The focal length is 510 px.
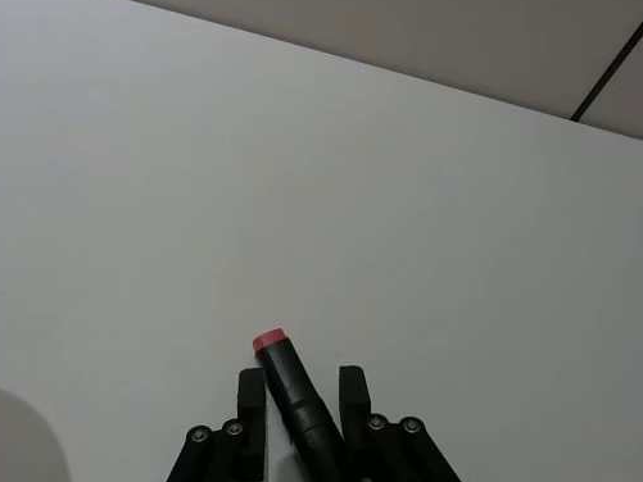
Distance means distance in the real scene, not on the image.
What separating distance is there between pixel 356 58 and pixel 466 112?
0.264 ft

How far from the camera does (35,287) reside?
0.201 meters

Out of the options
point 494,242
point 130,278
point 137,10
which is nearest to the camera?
point 130,278

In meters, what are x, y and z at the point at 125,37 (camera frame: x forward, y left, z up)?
(0.269, 0.108, 0.112)

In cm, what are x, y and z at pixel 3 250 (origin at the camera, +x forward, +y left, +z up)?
(20.7, 13.6, -0.4)

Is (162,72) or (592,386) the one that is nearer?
(592,386)

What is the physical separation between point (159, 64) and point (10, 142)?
8.4cm

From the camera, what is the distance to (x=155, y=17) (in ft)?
0.915

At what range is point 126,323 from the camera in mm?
199

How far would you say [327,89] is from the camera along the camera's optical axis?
0.266m

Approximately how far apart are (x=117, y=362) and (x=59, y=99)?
0.461 feet

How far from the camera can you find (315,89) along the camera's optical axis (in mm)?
265

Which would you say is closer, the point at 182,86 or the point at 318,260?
the point at 318,260

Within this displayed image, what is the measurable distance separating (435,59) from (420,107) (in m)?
0.047

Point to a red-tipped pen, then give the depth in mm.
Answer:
(281, 367), 167 mm

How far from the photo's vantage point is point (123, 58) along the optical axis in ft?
0.861

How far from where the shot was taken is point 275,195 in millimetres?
234

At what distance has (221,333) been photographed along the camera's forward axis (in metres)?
0.202
